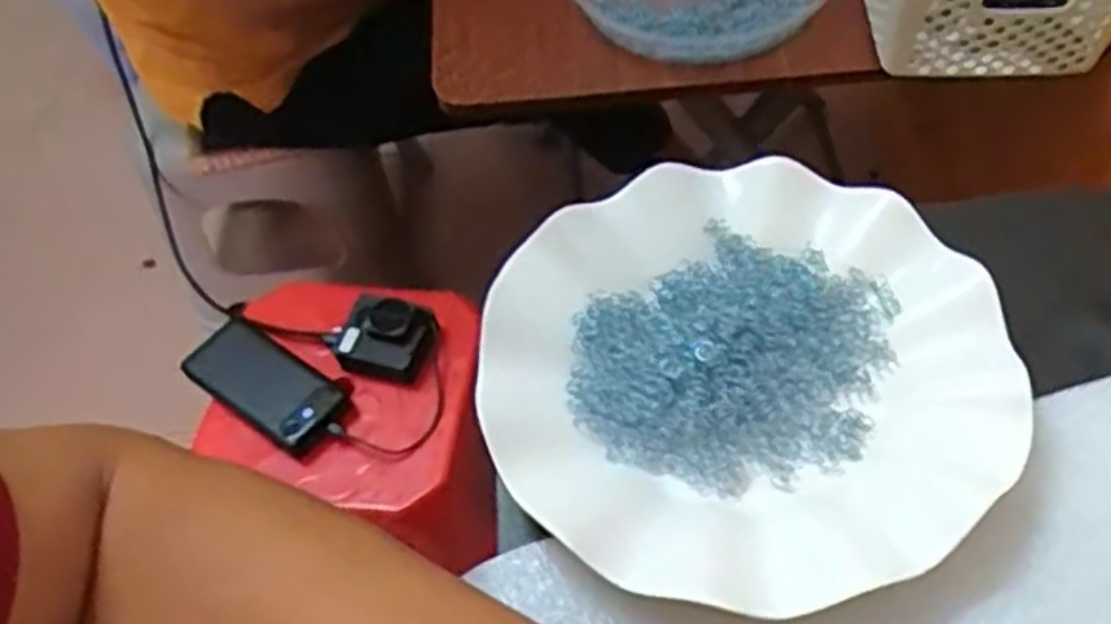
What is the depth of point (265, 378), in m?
0.846
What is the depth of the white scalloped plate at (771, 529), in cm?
32.7
